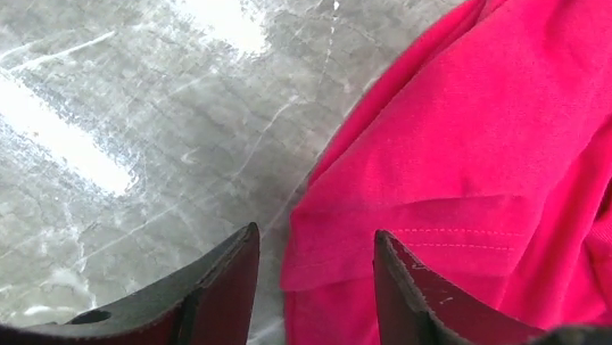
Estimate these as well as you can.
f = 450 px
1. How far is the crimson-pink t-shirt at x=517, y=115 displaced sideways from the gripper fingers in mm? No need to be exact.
69 mm right
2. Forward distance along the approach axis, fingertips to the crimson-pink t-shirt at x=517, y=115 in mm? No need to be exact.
around 36 mm
